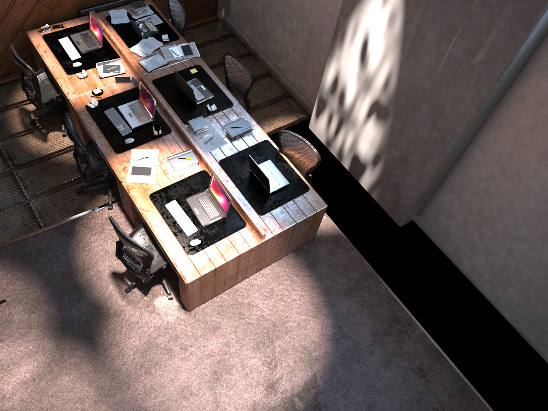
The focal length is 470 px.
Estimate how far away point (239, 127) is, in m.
5.556
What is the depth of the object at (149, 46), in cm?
619.5
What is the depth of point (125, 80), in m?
5.718
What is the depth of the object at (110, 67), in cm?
585.3
